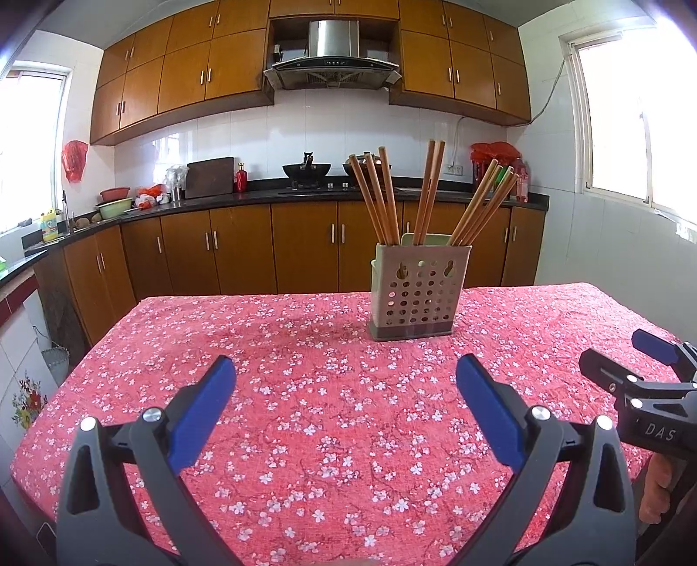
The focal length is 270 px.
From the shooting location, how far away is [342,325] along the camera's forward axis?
0.41 meters

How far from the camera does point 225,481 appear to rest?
163 millimetres

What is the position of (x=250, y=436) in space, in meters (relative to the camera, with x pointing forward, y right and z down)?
(0.215, -0.092, 0.146)

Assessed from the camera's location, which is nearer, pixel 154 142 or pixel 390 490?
pixel 390 490

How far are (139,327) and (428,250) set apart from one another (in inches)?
19.39

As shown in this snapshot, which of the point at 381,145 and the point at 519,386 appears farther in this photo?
the point at 381,145

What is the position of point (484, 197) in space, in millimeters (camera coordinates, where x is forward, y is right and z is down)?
(278, 164, -104)

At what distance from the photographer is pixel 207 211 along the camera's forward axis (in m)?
1.37

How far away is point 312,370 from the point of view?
315 mm

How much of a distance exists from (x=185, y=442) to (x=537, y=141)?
2.40 meters

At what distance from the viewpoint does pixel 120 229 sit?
1.32 m

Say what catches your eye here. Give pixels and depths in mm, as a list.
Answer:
- perforated holder (418, 291): 356 mm
- chopsticks (429, 196): 272 mm
- desk (305, 413): 250 mm

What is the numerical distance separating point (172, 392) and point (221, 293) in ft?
4.77

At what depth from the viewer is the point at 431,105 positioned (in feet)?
5.34

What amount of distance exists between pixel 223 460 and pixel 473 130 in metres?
2.52

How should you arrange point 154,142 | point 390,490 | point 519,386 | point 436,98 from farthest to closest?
point 154,142
point 436,98
point 519,386
point 390,490

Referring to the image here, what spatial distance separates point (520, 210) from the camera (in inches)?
60.38

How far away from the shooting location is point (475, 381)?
0.302 feet
